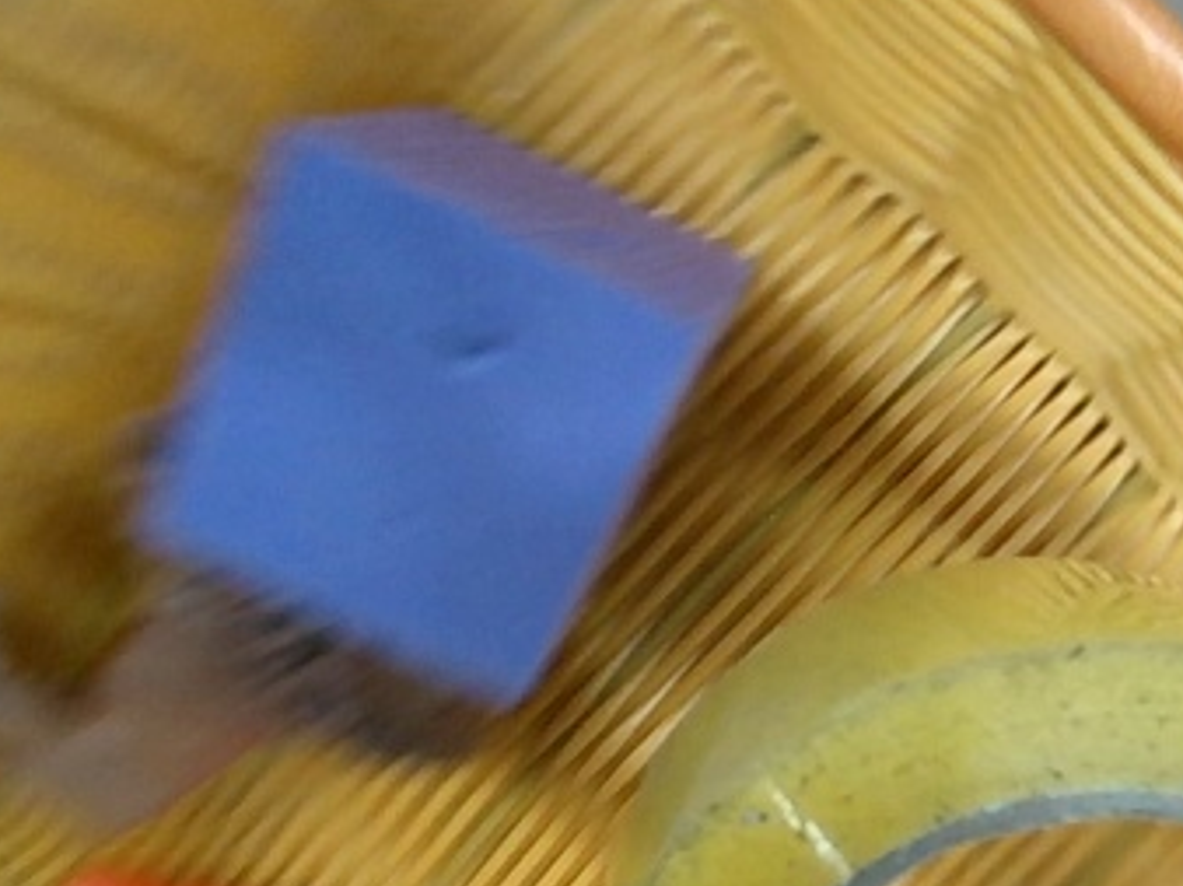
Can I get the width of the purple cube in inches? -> 2.4
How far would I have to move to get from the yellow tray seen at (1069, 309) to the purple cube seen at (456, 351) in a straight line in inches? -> 3.8
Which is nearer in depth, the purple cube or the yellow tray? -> purple cube
